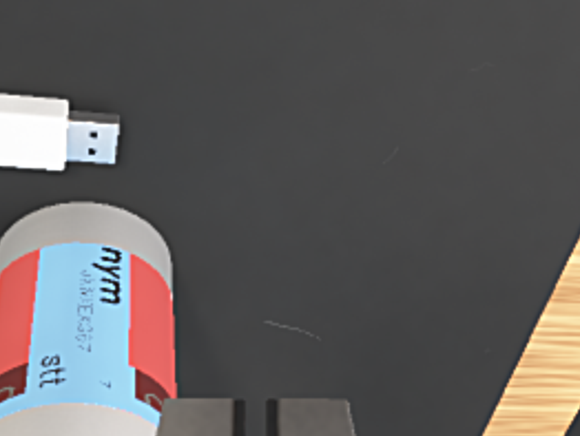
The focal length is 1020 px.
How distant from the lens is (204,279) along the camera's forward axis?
0.944ft

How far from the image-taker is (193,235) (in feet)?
0.903

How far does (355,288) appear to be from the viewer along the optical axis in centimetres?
29.7

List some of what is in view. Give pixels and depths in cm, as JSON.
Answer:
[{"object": "bottle", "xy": [63, 428], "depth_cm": 21.2}, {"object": "plug", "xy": [16, 131], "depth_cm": 23.4}]

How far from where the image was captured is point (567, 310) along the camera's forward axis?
315 millimetres

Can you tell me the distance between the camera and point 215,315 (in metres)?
0.298
